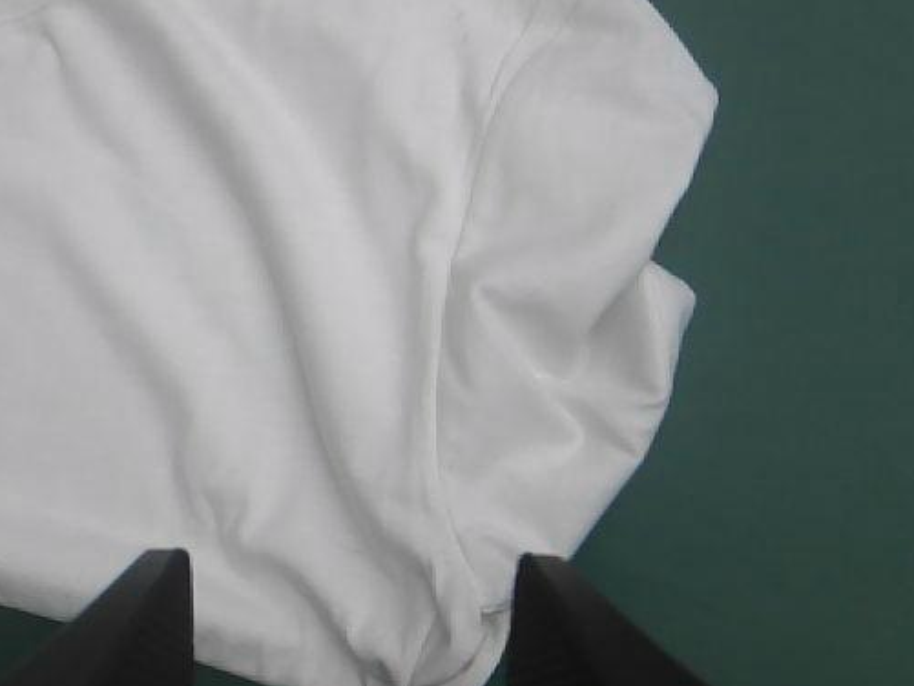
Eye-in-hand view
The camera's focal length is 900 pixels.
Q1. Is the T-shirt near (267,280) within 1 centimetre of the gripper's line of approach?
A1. no

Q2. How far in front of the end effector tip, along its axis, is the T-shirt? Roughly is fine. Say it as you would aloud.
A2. twenty-two centimetres

